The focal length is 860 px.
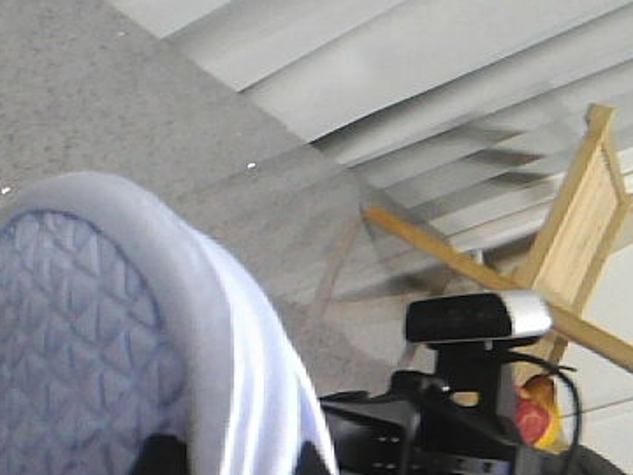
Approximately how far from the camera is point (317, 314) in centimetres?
72.9

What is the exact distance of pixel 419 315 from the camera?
1.465 ft

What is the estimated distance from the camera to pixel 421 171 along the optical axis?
3.551 feet

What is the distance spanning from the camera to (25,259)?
15.6 cm

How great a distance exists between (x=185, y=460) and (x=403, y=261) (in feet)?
3.221

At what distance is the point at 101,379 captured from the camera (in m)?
0.129

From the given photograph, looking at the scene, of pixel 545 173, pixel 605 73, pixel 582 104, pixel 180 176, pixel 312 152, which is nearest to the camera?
pixel 180 176

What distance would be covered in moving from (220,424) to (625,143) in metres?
1.193

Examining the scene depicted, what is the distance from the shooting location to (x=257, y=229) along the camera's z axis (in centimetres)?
66.7

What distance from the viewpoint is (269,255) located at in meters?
0.672

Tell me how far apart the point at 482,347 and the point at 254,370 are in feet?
1.122

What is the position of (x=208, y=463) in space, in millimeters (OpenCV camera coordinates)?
(-12, 25, 96)

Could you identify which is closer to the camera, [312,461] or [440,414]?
[312,461]

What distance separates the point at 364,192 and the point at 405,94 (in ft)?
0.645

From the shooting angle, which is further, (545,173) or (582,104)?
(545,173)

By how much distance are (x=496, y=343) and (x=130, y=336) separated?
32.7cm

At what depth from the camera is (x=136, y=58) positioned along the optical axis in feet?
1.852

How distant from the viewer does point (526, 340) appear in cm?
43.0

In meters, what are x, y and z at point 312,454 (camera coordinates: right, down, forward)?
(-0.001, 0.027, 0.107)

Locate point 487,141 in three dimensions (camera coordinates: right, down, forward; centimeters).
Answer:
(20.0, -11.2, 105.1)

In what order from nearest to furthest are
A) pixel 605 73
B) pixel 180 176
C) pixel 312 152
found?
pixel 180 176 < pixel 312 152 < pixel 605 73

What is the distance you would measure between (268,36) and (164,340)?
56.9 cm

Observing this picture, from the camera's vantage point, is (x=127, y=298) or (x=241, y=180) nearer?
(x=127, y=298)
